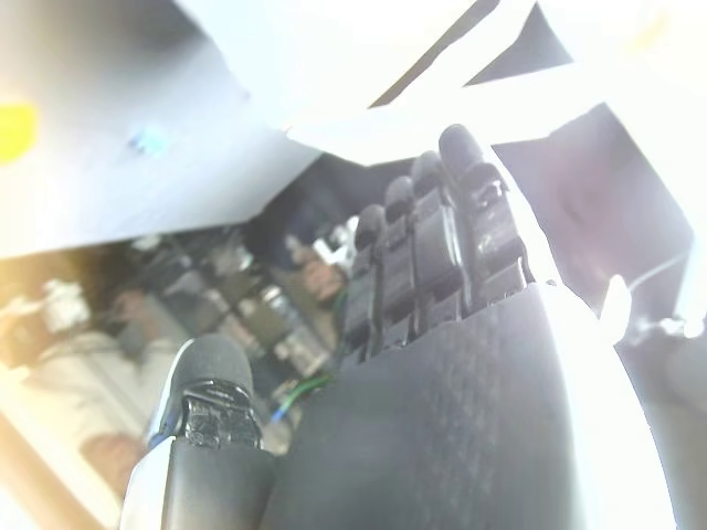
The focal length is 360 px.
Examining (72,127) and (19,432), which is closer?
(72,127)

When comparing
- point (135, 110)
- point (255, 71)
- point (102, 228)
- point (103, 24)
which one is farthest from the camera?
point (102, 228)

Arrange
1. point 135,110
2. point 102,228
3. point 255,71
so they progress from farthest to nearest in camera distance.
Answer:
point 102,228 → point 135,110 → point 255,71

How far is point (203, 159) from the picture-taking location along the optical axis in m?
0.464

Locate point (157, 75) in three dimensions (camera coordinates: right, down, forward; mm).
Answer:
(-182, -170, 297)

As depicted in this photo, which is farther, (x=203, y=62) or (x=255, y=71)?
(x=203, y=62)

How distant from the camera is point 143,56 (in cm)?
27.0

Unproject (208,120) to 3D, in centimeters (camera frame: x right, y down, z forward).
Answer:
(-18.7, -17.7, 39.9)

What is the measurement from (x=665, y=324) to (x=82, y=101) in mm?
622

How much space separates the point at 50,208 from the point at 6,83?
0.160 metres

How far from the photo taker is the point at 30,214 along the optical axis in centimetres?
33.0

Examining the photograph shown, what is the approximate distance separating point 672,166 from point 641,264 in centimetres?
12.5

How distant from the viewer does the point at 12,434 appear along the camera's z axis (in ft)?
1.480

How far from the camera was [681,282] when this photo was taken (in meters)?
0.446

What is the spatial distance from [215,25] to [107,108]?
0.235 meters

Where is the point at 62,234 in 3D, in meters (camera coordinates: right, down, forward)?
(-0.345, -0.052, 0.391)

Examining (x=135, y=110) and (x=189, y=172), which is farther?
(x=189, y=172)

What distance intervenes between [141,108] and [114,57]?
0.216 feet

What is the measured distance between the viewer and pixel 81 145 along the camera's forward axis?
0.303 m

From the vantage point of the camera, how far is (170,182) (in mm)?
458

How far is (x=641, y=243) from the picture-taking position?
469 millimetres

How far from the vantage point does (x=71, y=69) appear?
0.238 meters

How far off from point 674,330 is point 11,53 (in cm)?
64.0
